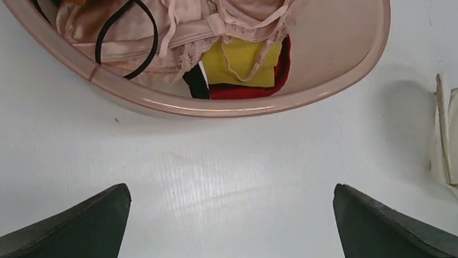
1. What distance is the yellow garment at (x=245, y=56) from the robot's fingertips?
23.2 cm
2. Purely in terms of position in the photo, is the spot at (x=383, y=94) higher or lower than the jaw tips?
higher
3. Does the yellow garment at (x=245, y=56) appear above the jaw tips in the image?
yes
